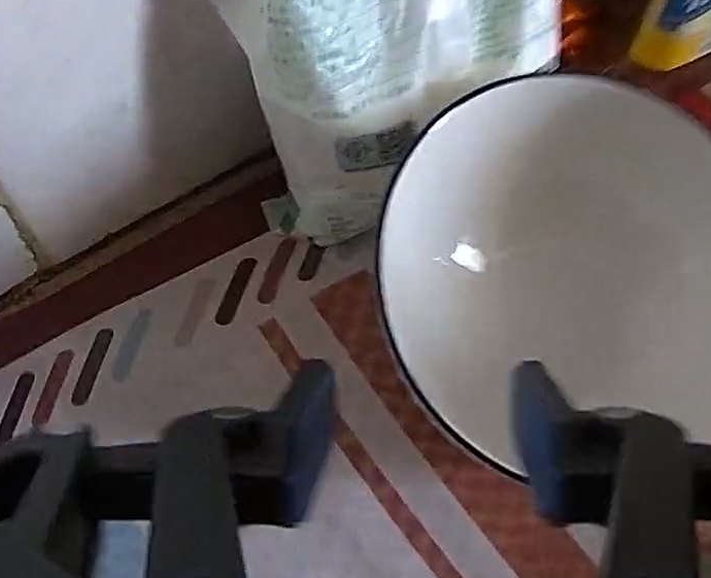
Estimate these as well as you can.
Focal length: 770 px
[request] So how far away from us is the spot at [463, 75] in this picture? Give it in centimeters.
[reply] approximately 21.4 centimeters
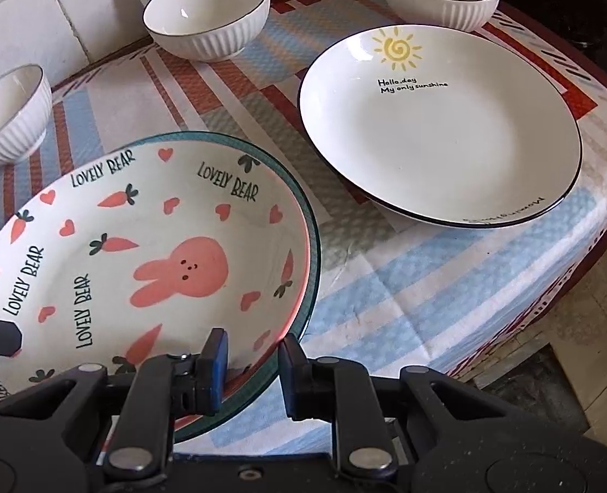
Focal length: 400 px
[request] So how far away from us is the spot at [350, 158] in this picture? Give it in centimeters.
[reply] approximately 25.3 centimeters
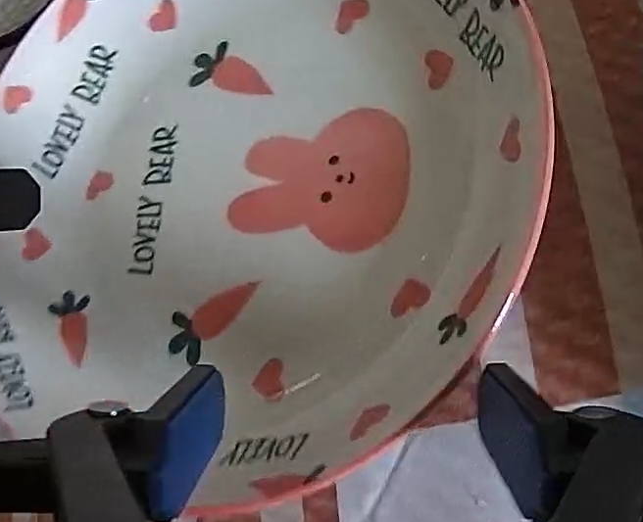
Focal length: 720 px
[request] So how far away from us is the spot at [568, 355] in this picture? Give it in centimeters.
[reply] approximately 17.4 centimeters
